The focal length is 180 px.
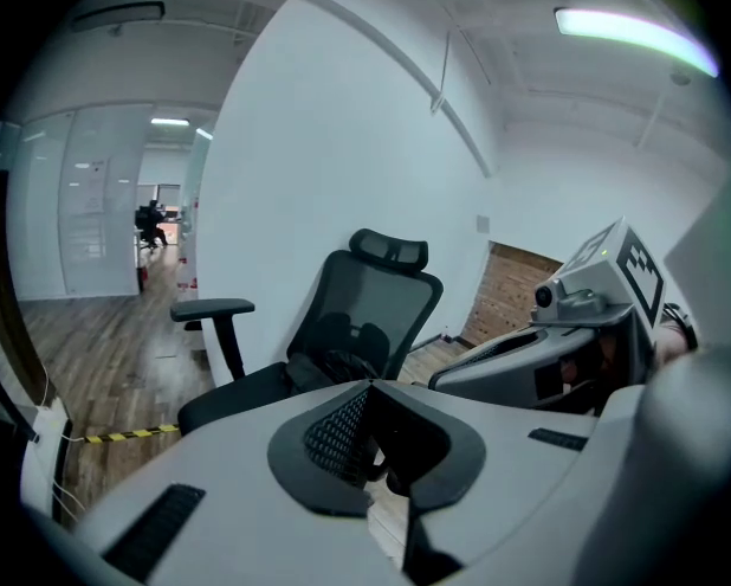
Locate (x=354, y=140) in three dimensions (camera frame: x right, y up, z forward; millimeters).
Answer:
(-53, 696, 668)

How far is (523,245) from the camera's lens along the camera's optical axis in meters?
1.578

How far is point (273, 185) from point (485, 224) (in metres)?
2.117

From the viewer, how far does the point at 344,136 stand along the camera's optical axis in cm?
63.6

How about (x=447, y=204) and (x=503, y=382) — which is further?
(x=447, y=204)

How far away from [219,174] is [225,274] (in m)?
0.356

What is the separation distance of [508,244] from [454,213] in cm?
92.3

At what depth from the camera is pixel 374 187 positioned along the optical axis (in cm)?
84.1

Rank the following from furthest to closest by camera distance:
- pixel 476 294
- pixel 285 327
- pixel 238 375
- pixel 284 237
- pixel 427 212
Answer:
pixel 476 294 → pixel 427 212 → pixel 285 327 → pixel 284 237 → pixel 238 375

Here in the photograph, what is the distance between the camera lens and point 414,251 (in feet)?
2.441

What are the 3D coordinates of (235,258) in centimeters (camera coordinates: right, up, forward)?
(-48.7, 12.9, 58.4)

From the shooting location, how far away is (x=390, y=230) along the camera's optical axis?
1.024 m

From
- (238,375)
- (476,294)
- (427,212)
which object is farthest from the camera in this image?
(476,294)

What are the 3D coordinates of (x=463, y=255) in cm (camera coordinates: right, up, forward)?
(106.7, 41.5, 178.9)

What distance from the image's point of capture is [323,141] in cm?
59.7

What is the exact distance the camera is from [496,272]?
1922 mm

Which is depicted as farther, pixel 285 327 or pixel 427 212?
pixel 427 212

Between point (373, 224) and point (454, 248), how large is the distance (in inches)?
42.01

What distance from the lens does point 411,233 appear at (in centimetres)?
114.3

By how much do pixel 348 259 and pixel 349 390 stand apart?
765 mm

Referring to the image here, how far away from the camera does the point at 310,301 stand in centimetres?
86.8

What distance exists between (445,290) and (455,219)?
0.728m

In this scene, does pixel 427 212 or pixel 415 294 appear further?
pixel 427 212
